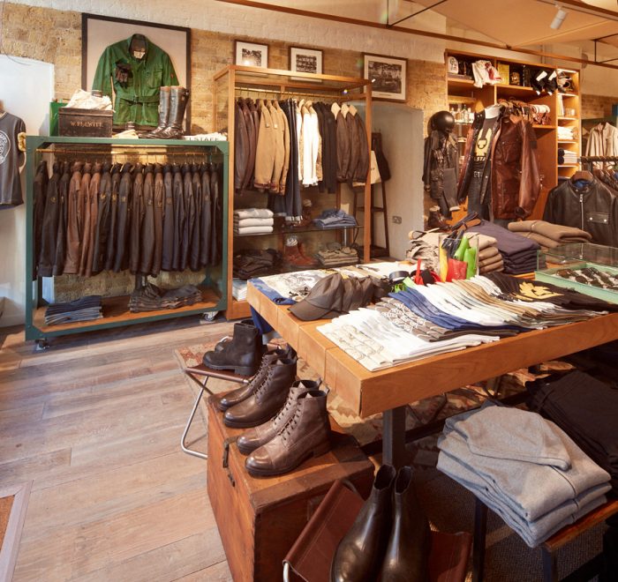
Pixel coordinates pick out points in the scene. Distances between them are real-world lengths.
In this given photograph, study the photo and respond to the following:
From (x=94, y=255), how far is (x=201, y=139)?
50.7 inches

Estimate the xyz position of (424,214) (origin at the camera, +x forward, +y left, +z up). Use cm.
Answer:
(608, -151, 100)

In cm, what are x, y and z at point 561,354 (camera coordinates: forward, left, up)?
(157, -85, -21)

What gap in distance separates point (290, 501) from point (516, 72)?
687 centimetres

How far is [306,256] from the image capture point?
4.91 m

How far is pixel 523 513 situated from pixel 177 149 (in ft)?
13.2

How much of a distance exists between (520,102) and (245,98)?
4.07 meters

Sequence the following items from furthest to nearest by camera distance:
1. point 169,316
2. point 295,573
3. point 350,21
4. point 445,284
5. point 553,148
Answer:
point 553,148
point 350,21
point 169,316
point 445,284
point 295,573

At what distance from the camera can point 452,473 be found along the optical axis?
1327mm

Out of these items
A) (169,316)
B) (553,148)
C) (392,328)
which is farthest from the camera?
(553,148)

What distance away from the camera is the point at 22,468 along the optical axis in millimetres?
2088

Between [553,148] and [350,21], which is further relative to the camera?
[553,148]

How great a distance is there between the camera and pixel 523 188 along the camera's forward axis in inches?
178

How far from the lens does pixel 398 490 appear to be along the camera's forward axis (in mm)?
1188

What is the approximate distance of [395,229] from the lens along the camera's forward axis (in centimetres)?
673

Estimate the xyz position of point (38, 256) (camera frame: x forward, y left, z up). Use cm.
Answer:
(352, 205, 26)

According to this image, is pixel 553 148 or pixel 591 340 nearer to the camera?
pixel 591 340

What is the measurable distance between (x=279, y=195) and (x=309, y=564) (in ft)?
12.1

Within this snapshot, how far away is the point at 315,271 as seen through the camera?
224 cm

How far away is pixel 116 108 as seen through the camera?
406cm

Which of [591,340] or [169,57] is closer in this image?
[591,340]

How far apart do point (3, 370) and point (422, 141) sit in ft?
16.7

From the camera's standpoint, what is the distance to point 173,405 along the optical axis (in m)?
2.68
